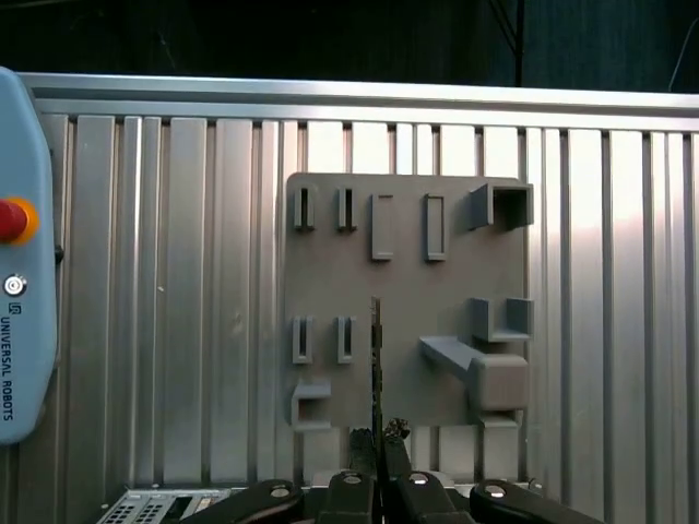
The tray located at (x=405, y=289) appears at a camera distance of 373 mm.
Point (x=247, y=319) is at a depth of 372 mm.
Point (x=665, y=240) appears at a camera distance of 394 mm.
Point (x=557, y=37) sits 1248 mm from the camera.
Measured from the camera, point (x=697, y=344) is 392 mm away.
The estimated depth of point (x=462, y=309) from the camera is 376 mm.
